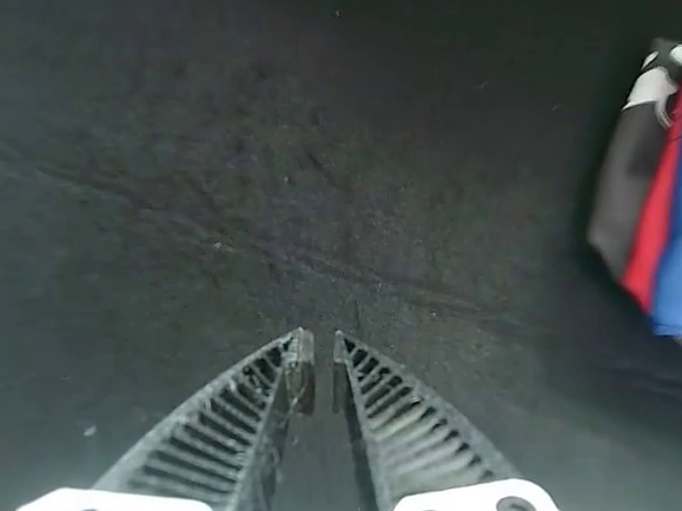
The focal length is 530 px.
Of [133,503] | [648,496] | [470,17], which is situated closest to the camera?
[133,503]

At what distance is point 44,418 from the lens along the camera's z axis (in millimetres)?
233

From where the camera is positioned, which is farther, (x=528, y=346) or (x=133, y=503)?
(x=528, y=346)

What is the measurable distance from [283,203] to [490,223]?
0.335 ft

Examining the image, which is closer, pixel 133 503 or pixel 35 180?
pixel 133 503

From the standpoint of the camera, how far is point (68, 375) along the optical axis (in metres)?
0.238

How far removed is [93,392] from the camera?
23.6cm

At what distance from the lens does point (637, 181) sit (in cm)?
25.1

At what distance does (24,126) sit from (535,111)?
263 millimetres

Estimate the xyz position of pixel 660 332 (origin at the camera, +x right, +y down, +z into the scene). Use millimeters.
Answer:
(121, 29, 206)

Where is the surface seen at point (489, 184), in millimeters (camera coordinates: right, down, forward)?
(74, -36, 269)

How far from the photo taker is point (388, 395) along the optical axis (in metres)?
0.105

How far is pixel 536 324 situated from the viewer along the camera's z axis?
249 millimetres

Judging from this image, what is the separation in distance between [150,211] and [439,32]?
0.594ft

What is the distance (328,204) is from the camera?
0.263 meters

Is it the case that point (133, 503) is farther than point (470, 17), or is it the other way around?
point (470, 17)

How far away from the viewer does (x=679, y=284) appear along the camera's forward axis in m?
0.207

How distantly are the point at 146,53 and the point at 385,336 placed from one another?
19.5cm

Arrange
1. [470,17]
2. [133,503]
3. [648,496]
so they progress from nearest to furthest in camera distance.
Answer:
[133,503] < [648,496] < [470,17]

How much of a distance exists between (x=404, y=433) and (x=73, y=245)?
214mm

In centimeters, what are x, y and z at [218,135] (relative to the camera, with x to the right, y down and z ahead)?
(-6.2, -6.1, 27.2)

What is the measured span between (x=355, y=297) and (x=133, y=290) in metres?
0.103

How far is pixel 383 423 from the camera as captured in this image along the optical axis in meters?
0.097
